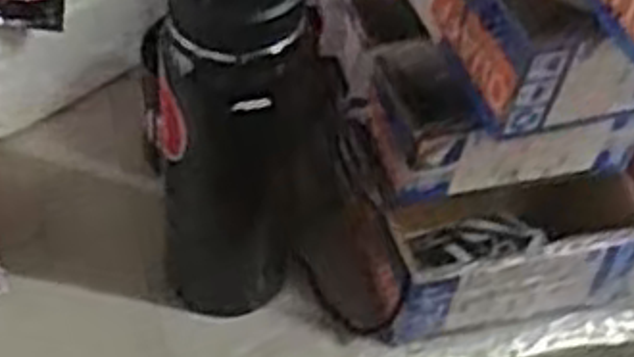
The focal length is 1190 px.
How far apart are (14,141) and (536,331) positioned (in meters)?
0.38

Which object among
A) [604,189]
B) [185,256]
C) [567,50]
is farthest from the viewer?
[185,256]

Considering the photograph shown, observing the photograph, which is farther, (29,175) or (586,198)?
(29,175)

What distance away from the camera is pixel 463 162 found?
0.69 m

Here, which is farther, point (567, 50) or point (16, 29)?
point (16, 29)

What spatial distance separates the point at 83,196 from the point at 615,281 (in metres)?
0.36

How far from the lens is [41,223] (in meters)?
0.82

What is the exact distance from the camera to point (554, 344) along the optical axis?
0.77m

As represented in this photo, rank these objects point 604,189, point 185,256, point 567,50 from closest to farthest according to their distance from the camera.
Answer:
point 567,50 < point 604,189 < point 185,256

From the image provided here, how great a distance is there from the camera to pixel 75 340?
2.456 ft

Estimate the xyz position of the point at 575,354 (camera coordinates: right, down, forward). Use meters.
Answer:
(0.164, 0.112, 0.778)

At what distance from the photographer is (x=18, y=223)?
32.26 inches

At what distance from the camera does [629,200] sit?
29.48 inches

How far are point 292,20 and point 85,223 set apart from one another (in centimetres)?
31.1

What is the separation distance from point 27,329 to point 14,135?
157 millimetres

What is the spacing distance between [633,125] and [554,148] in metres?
0.05

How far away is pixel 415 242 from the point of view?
795 mm

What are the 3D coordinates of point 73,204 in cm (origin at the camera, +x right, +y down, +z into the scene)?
(-17.0, 1.8, 82.3)

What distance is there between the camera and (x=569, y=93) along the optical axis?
0.63 metres

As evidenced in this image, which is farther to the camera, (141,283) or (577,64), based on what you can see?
(141,283)

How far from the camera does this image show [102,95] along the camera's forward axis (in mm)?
856

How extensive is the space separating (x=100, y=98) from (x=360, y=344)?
0.895 ft

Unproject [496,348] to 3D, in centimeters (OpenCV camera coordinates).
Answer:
(11.2, 10.6, 76.1)
